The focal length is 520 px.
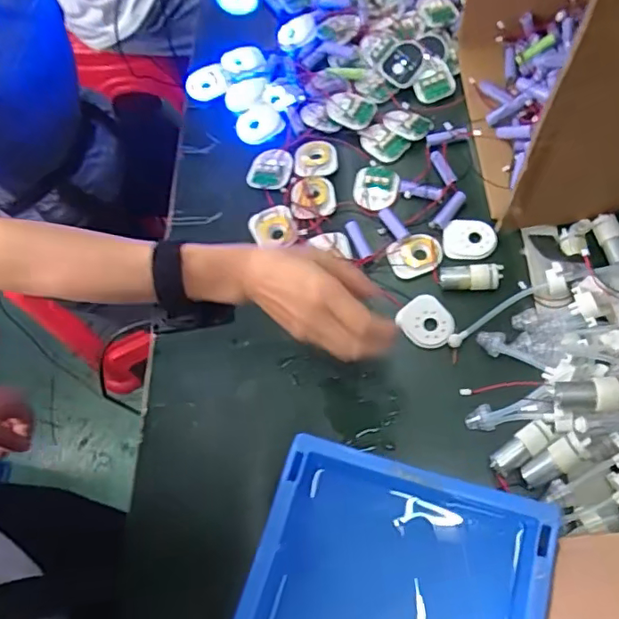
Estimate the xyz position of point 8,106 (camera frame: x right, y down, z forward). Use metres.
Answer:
(-0.345, -0.239, 0.685)

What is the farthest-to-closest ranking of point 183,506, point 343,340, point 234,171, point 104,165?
1. point 104,165
2. point 234,171
3. point 183,506
4. point 343,340

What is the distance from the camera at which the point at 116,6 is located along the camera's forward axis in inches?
46.23

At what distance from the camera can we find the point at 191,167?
708mm

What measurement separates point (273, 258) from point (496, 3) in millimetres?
448

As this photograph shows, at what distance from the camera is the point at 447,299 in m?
0.553

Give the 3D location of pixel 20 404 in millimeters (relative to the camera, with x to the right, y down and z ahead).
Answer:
(-290, 98, 601)

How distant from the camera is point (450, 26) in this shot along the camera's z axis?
67.2cm

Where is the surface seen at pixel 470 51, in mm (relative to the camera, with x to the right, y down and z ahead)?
(213, -340, 659)

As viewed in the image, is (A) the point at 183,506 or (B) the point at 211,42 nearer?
(A) the point at 183,506

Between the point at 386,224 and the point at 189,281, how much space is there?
9.79 inches

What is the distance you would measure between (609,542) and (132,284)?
16.28 inches

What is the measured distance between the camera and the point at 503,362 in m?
0.493

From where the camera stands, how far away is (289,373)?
0.555 meters

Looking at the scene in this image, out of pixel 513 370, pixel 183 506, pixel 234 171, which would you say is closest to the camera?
pixel 513 370

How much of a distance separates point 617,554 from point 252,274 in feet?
1.091

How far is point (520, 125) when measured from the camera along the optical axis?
0.576 m

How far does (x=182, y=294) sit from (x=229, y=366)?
120mm

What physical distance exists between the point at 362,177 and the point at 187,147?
9.80 inches

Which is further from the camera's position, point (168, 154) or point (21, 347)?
point (21, 347)

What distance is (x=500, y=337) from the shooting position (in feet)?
1.604

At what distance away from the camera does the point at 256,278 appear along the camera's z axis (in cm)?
44.5

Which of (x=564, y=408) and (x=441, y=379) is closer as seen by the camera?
(x=564, y=408)
